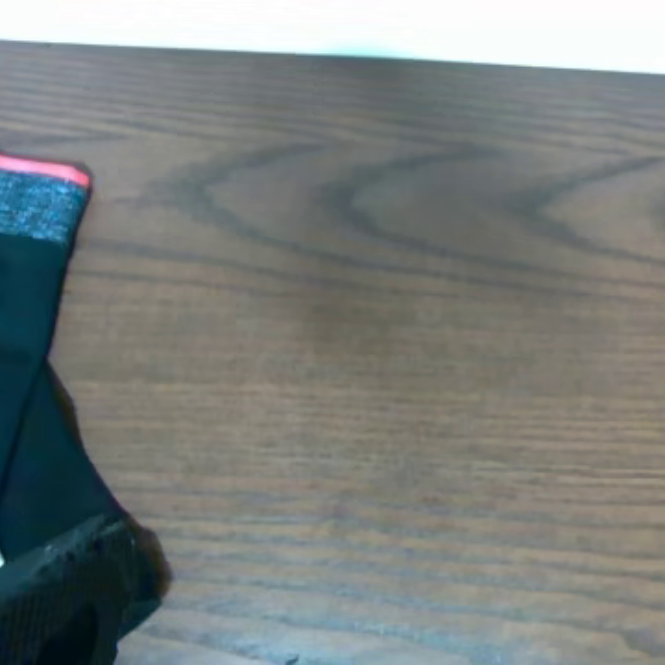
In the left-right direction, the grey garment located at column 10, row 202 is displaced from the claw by 22.0 cm left.
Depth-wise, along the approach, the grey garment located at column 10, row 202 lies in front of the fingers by 24.7 cm.
